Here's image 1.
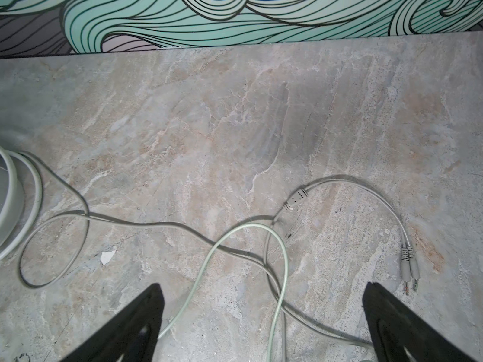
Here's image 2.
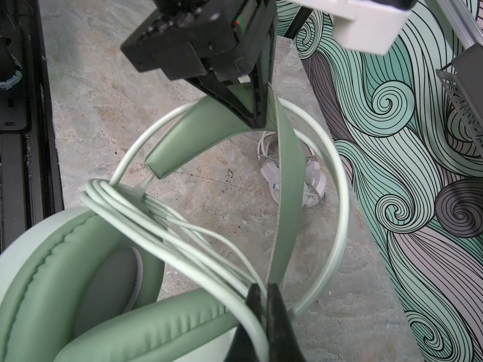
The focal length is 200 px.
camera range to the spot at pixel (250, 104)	17.7 cm
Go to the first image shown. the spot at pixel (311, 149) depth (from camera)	27.7 cm
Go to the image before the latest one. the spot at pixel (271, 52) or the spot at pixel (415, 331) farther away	The spot at pixel (271, 52)
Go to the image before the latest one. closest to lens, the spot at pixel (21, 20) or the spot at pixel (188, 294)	The spot at pixel (188, 294)
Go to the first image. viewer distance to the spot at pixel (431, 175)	24.2 cm
